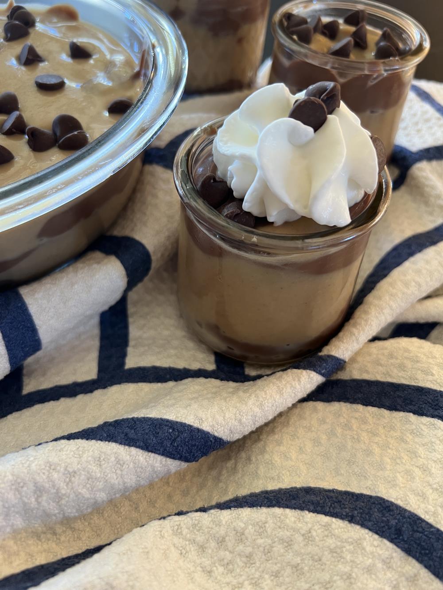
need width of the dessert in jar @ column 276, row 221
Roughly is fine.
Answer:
About 6 cm
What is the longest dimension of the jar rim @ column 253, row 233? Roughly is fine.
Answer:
About 6 cm
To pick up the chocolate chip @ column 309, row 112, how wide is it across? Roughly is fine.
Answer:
About 1 cm
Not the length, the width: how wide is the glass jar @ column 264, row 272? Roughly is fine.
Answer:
About 6 cm
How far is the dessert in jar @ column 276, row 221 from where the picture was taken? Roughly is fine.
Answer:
About 29 cm
